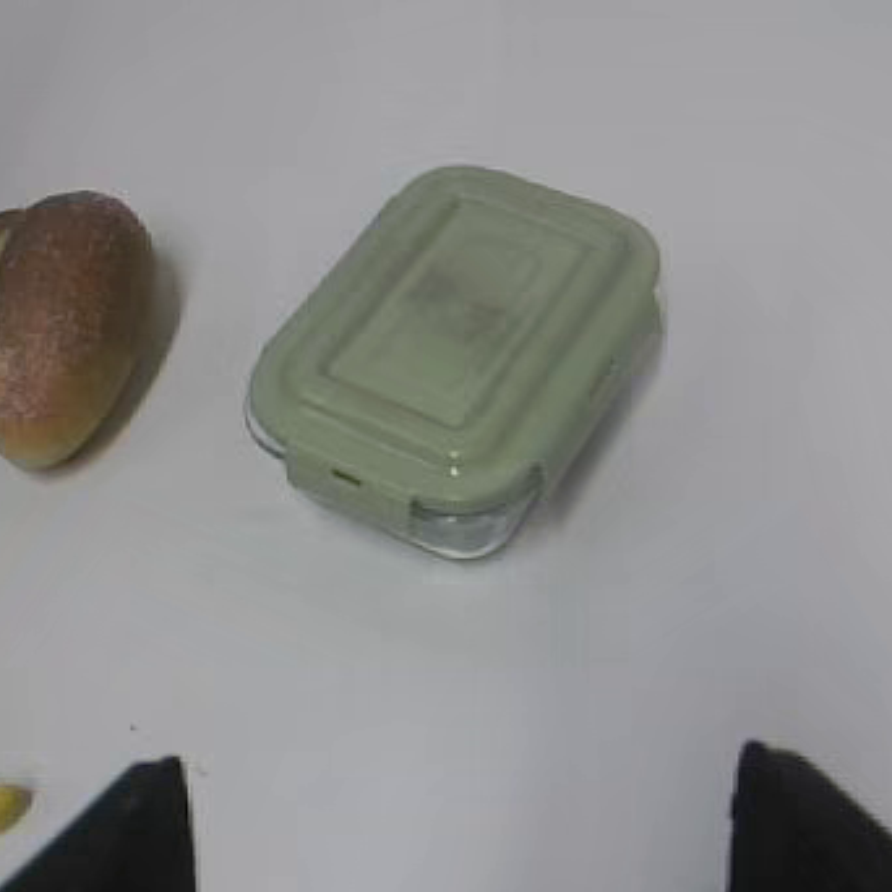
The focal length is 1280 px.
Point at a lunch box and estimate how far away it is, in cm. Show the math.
Position in the image: (452, 342)
Edge pixels: (338, 262), (589, 445)
Span in pixels = √((589 - 338)² + (445 - 262)²) = 311 px
Physical span ≈ 10.6 cm
Depth = focal length · physical span / span in pixels = 1280 · 10.6 / 311 = 43.6 cm
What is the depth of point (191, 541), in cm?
44.3
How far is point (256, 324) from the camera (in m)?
0.498
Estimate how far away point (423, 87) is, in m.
0.572
